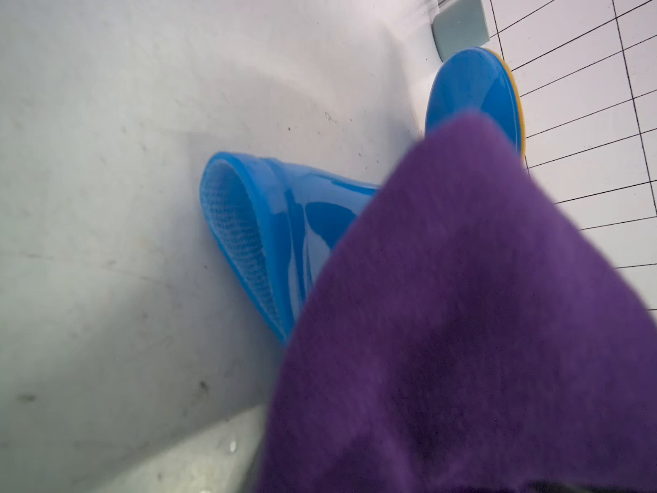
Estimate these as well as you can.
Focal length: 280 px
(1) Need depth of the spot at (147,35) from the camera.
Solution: 3.0 inches.
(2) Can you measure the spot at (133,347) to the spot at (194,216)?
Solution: 1.4 inches.
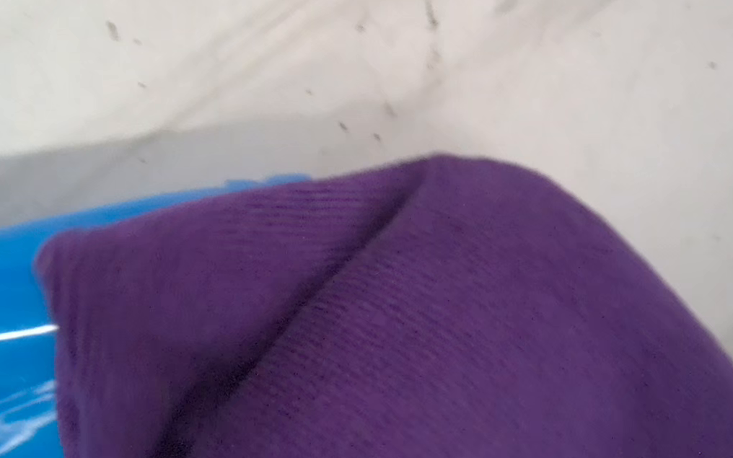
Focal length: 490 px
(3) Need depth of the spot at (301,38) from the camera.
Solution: 5.1 inches.
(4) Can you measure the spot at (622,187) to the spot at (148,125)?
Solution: 4.8 inches.
